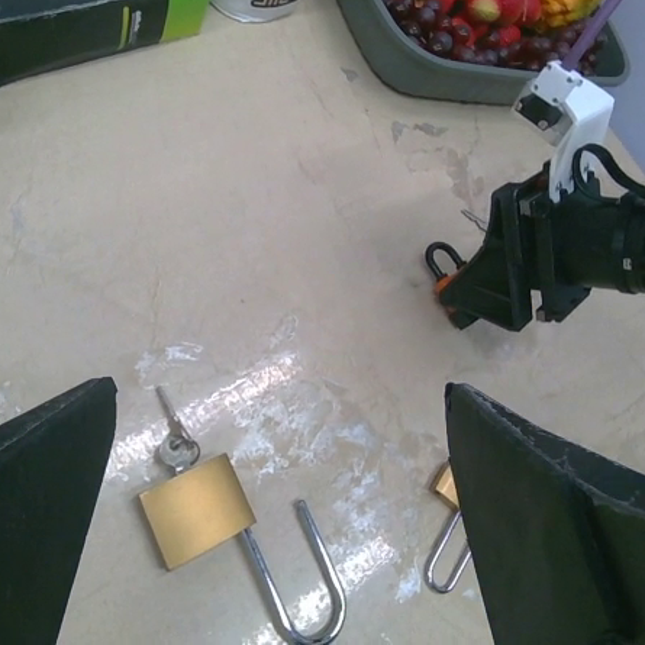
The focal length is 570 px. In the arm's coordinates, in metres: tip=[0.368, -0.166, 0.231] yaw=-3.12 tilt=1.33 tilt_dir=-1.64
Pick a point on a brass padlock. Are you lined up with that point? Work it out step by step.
Brass padlock: pixel (199, 508)
Spot straight below the gripper: (165, 497)
Error right in the image ≈ 0.020 m
Error up in the image ≈ -0.004 m
Image right, in the arm's axes = (cos(yaw), sin(yaw)) = (cos(-3.12), sin(-3.12)) = (-1.000, -0.022)
Image up, in the arm's axes = (-sin(yaw), cos(yaw)) = (0.022, -1.000)
Move = error right * image right + error up * image up = 0.020 * (-1.000, -0.022) + (-0.004) * (0.022, -1.000) = (-0.020, 0.004) m
Goal = tip + move = (0.368, -0.166) + (-0.020, 0.004) = (0.348, -0.162) m
Distance to move = sqrt((-0.020)^2 + 0.004^2) = 0.02040 m
Lined up (within 0.02 m)? 0.02040 >= 0.02, so no
